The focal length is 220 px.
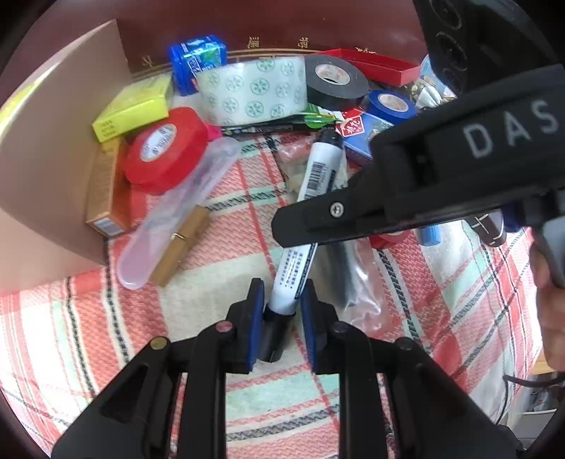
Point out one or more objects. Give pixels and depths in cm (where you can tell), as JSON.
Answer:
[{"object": "cardboard box", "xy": [53, 141]}, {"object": "red tape roll", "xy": [166, 150], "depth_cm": 12.4}, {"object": "plaid cloth", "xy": [106, 318], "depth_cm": 10.5}]

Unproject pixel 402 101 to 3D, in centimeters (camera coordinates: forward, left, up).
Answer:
(17.5, -12.8, 14.1)

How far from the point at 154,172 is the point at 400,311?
196 millimetres

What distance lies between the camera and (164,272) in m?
0.12

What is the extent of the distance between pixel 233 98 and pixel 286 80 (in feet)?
0.12

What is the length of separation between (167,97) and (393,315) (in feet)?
0.80

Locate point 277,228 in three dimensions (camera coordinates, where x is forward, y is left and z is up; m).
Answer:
(0.102, 0.002, 0.003)

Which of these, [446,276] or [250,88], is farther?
[446,276]

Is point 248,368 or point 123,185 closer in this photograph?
point 248,368

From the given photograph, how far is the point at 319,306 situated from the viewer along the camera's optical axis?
0.10 metres

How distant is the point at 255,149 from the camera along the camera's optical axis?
169 mm

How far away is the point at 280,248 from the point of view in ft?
0.46

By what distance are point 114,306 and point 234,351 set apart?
0.10 metres

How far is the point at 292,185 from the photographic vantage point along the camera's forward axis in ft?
0.51

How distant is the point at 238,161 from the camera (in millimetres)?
162

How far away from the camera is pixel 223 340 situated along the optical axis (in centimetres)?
7.2

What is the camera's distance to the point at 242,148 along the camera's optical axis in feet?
0.55

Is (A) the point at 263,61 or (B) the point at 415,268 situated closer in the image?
(A) the point at 263,61
